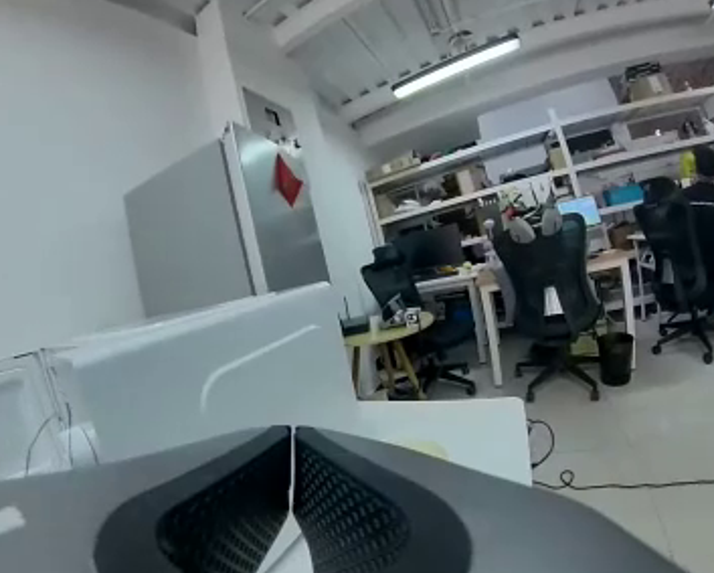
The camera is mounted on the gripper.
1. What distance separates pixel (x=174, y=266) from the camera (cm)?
I'd estimate 76.9 cm.
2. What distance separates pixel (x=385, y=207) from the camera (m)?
Somewhere near 2.966 m.
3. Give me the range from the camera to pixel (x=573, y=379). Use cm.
I'd say 169.6 cm.
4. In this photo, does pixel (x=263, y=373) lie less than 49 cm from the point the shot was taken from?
Yes
